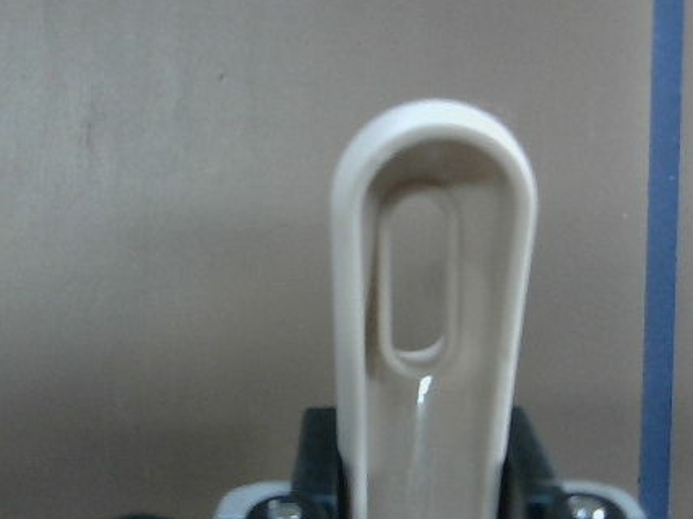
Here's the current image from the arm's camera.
### Find the real distance, not the image one, between the point at (260, 273) and the point at (104, 117).
0.064m.

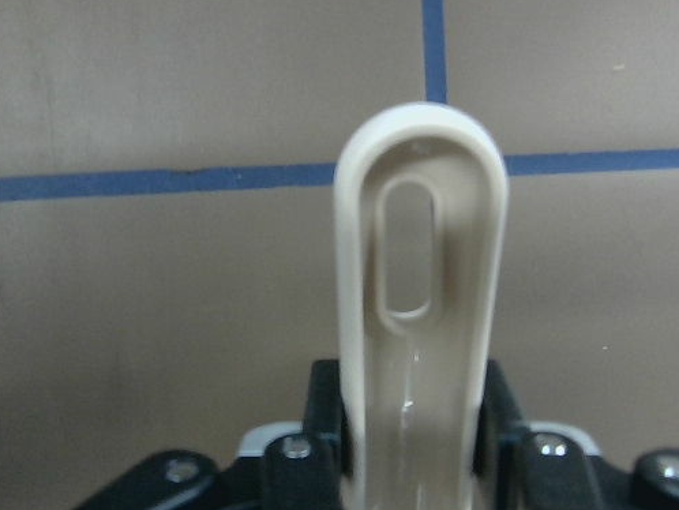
### Find the real distance, not the image one, between the point at (458, 126) and the point at (629, 25).
0.220m.

